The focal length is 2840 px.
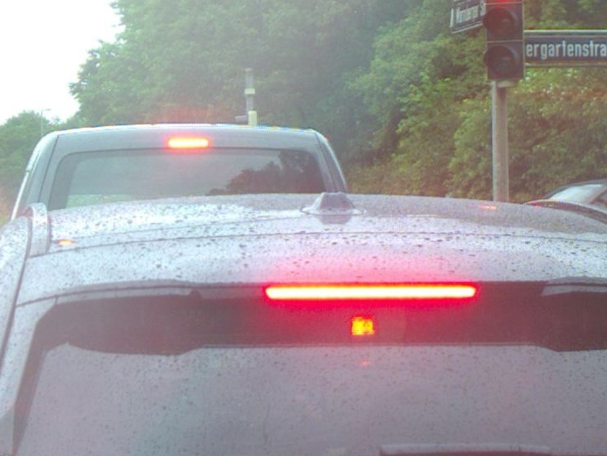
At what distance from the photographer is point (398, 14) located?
231ft

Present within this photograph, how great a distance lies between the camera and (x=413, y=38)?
6011cm

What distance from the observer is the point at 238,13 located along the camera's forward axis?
6724 centimetres

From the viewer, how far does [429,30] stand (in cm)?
6007
